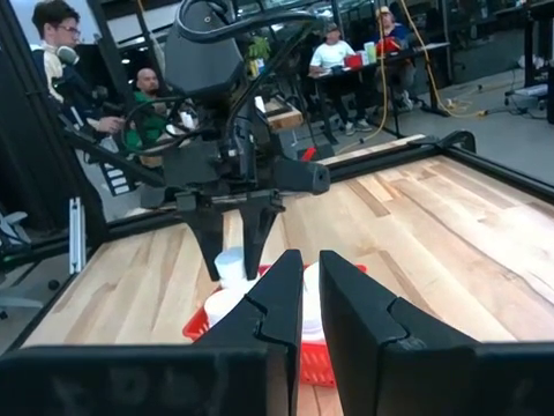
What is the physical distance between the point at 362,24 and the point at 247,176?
15.482 feet

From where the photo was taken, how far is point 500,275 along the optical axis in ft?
1.280

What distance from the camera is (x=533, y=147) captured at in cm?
304.7

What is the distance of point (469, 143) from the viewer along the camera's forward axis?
0.755 m

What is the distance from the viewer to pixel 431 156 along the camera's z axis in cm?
77.7

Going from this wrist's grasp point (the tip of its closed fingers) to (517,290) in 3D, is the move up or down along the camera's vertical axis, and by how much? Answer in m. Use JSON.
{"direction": "down", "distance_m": 0.064}

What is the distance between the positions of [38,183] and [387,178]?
317.8cm

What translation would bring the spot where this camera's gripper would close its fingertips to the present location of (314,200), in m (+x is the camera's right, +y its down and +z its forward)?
(0.059, -0.032, 0.606)

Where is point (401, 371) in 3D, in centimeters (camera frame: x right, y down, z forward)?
(1.8, 2.4, 5.4)

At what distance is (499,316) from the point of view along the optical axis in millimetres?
342

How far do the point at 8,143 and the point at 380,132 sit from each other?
3705mm

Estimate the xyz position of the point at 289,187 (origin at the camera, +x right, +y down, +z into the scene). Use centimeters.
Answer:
(1.1, -1.8, 33.5)

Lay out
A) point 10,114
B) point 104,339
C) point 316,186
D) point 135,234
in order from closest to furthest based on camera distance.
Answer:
point 316,186 → point 104,339 → point 135,234 → point 10,114

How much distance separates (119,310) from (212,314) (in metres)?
0.244

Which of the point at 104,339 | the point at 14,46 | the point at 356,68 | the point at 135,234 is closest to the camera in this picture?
the point at 104,339

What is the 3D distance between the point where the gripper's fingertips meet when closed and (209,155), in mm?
231

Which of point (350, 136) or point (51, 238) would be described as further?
point (350, 136)

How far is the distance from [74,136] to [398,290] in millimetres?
634

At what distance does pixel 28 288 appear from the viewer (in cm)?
251.4

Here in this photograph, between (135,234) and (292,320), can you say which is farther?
(135,234)

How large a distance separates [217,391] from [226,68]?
287 mm

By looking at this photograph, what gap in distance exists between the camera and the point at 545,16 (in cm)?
375.1

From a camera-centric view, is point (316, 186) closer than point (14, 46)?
Yes

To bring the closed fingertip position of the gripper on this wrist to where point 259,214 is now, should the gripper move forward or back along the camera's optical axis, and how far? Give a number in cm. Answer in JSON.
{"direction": "forward", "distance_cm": 24.1}

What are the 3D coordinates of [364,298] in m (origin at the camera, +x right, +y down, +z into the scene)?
(0.017, 0.018, 0.075)

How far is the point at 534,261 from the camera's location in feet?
1.298

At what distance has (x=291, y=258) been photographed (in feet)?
0.320
